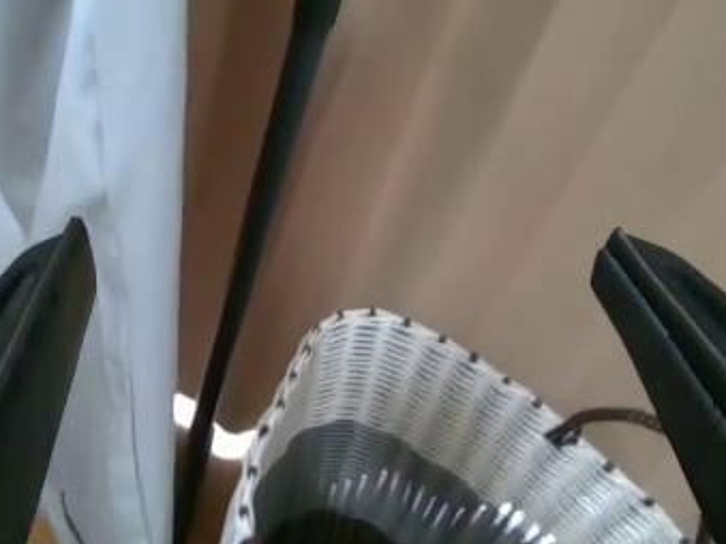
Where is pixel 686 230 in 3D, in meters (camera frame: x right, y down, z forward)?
(0.314, -0.041, 0.704)

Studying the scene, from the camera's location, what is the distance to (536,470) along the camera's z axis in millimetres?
681

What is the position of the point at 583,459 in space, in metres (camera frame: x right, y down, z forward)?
(0.197, 0.169, 0.637)

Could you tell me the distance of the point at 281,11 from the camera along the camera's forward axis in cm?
58.4

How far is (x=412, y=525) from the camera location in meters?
0.787

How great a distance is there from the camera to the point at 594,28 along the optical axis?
1.974 ft

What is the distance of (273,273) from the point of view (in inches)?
30.63

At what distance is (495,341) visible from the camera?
698 mm

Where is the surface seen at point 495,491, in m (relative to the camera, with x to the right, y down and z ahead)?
(0.135, 0.225, 0.718)

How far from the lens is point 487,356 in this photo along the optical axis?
2.331 feet

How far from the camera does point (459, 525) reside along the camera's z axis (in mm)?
758

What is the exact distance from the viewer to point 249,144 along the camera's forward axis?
67.2 centimetres
